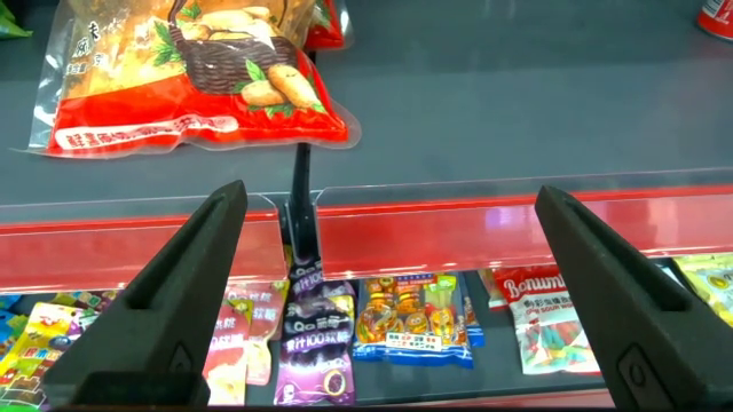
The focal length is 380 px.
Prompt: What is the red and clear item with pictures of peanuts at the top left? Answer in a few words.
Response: A plastic food packet

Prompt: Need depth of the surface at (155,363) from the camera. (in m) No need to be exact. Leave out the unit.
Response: 0.07

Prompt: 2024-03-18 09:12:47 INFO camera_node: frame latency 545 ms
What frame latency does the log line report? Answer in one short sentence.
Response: The log line reports a frame latency of 545 ms.

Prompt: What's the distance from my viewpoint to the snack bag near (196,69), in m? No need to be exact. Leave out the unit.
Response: 0.22

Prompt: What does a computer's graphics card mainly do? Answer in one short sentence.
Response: It produces the images that are shown on the screen.

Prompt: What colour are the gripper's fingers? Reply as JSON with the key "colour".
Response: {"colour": "black"}

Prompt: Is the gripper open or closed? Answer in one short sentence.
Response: The gripper is open.

